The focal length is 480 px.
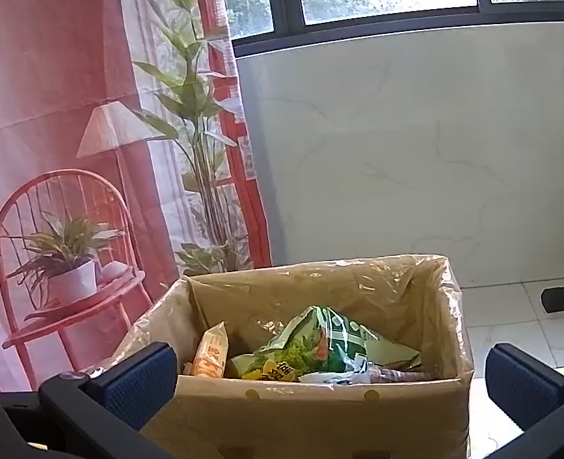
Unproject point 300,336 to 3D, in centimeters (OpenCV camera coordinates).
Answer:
(1.6, 9.6, 43.0)

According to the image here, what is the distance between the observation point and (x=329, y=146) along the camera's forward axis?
1742 mm

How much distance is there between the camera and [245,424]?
13.90 inches

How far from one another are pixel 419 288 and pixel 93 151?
38.79 inches

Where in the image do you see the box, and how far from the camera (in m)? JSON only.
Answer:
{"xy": [307, 415], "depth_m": 0.335}

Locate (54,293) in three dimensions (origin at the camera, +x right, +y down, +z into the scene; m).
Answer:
(-0.581, 0.160, 1.133)

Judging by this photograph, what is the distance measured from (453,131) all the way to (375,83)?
32.5cm

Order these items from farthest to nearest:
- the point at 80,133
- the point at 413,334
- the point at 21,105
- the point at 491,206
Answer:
the point at 491,206
the point at 80,133
the point at 21,105
the point at 413,334

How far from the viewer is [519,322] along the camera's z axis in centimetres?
150.4

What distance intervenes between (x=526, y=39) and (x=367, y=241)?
0.955m

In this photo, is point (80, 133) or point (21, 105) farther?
point (80, 133)

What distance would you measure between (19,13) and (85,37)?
0.199 meters

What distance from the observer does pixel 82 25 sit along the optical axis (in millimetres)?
1113

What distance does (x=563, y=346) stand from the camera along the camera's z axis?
1.320m

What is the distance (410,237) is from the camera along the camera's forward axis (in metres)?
1.781

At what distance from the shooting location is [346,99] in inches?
65.62

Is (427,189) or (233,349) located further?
(427,189)

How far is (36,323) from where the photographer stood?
1101mm
